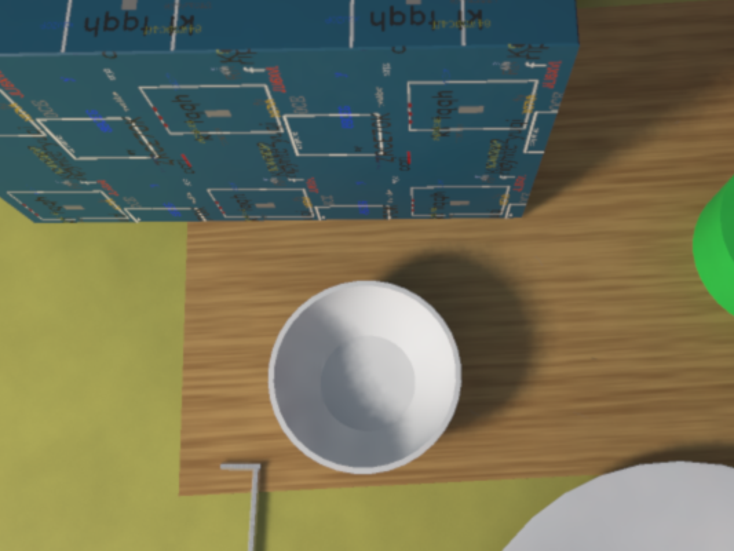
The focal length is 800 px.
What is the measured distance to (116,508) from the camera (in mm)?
469

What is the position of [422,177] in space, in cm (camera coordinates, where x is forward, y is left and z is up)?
(44.0, -3.0, 5.4)

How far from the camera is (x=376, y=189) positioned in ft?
1.50

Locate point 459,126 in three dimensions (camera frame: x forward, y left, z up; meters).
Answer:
(0.381, -0.044, 0.071)

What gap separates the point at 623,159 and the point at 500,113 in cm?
17.3

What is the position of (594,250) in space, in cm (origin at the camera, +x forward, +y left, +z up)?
(49.1, -14.1, 1.6)

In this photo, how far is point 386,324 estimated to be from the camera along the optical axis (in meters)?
0.48

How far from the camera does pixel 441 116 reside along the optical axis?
14.63 inches

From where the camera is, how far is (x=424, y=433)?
1.466ft

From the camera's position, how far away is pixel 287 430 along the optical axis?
0.44 metres

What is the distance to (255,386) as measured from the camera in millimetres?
482

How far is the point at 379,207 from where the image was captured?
1.592 feet

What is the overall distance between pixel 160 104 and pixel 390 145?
4.43 inches

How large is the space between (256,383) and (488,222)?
173mm

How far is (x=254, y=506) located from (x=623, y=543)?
0.670 ft

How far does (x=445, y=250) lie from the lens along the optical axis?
49.8 centimetres
